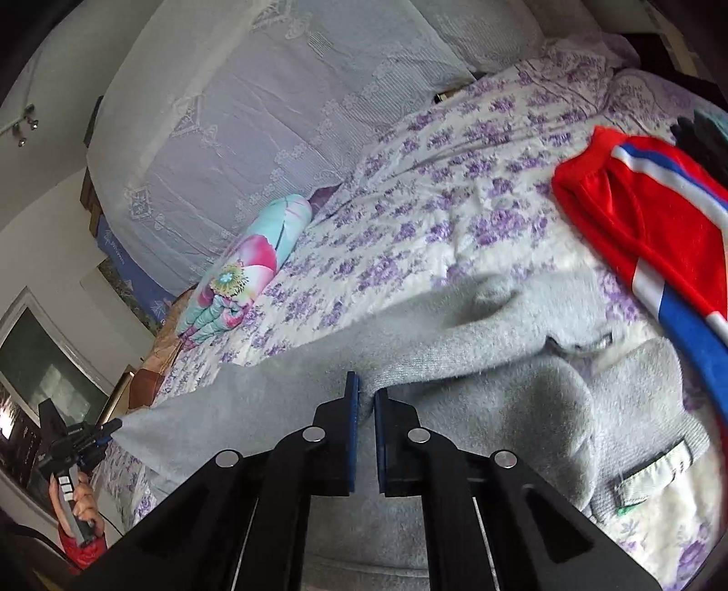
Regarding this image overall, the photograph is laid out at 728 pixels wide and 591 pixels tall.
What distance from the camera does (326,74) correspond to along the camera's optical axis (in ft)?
1.646

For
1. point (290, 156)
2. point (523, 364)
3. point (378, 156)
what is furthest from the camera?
point (290, 156)

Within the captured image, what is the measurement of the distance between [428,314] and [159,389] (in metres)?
0.823

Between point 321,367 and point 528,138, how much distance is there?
18.44 inches

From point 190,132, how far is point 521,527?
1.054 m

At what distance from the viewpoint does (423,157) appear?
0.490m

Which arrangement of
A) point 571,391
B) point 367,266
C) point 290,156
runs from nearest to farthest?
point 571,391 → point 367,266 → point 290,156

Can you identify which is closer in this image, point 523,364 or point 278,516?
point 278,516

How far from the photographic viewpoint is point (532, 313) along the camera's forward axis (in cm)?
13.3

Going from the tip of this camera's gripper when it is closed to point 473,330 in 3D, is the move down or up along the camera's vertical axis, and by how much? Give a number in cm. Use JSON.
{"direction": "up", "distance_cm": 2.6}

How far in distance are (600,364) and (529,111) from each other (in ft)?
1.656

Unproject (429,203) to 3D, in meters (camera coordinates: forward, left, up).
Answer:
(0.419, -0.102, 0.170)

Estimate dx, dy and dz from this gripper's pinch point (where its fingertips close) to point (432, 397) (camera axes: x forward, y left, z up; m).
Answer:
(0.017, -0.036, -0.011)

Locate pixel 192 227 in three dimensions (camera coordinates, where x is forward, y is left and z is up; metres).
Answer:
(0.894, 0.665, 0.318)

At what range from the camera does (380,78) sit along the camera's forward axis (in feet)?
1.567

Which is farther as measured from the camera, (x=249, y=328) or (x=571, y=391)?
(x=249, y=328)

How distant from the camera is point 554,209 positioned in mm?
225

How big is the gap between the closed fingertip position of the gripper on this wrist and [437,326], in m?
0.079

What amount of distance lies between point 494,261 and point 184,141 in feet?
3.215

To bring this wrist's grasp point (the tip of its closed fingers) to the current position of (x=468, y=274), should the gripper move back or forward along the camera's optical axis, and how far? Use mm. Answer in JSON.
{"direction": "forward", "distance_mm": 125}

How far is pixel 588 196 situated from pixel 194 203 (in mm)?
1081

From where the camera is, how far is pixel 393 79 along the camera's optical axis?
1.548ft

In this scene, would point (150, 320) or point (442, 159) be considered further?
point (150, 320)

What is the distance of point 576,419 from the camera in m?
0.094

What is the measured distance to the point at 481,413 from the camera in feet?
0.435

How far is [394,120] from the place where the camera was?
1.813 feet

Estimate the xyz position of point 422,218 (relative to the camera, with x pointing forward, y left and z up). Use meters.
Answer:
(0.395, -0.084, 0.135)
